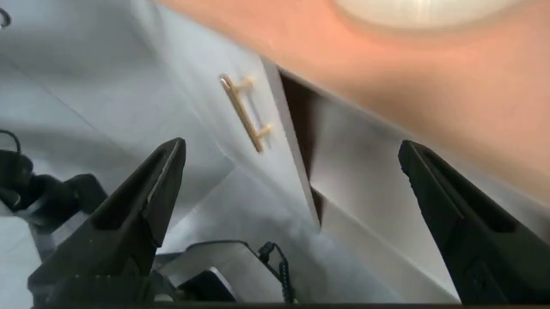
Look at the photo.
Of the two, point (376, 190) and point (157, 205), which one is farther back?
point (376, 190)
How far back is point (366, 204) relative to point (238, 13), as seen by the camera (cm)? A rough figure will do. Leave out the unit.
25
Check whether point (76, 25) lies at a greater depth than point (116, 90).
No
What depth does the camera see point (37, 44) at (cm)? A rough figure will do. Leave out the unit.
50
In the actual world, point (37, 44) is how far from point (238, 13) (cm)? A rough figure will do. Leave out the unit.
49
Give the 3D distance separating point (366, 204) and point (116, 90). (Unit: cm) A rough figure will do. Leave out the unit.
60
